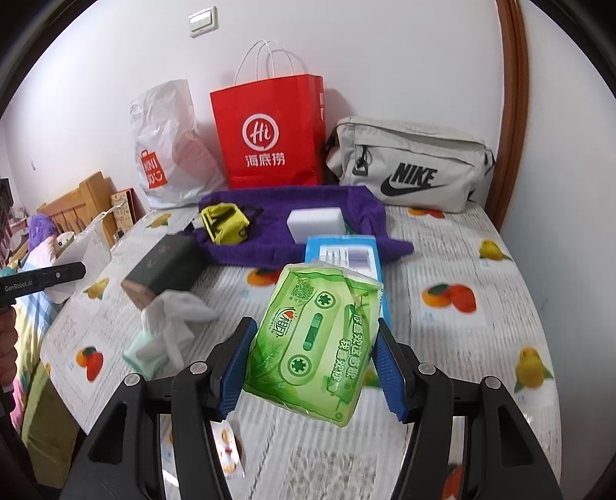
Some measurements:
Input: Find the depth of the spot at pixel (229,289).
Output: 32.4 cm
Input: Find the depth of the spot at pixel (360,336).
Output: 9.8 cm
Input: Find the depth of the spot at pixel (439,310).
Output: 26.9 cm
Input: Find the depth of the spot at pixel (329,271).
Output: 12.0 cm
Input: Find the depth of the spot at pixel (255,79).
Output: 45.4 cm
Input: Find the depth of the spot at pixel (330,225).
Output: 33.8 cm
